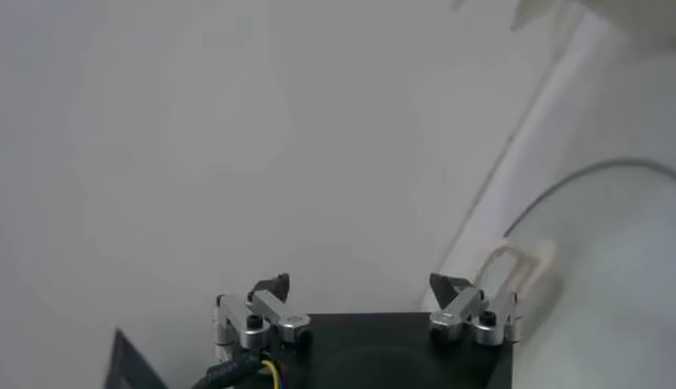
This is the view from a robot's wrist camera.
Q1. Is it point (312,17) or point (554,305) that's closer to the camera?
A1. Point (554,305).

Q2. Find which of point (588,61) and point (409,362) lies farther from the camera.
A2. Point (588,61).

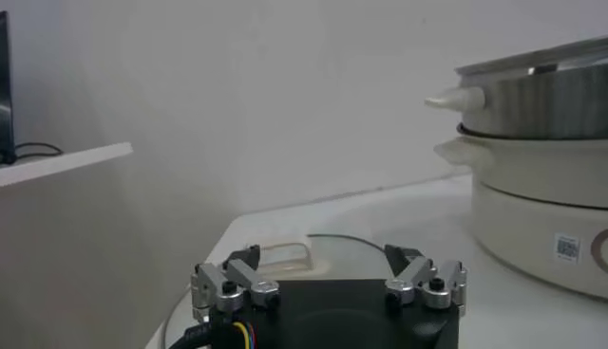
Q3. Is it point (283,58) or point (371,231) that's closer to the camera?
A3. Point (371,231).

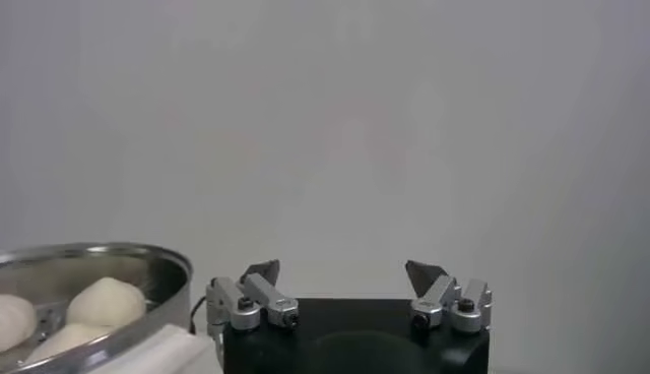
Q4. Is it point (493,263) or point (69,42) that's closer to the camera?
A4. Point (493,263).

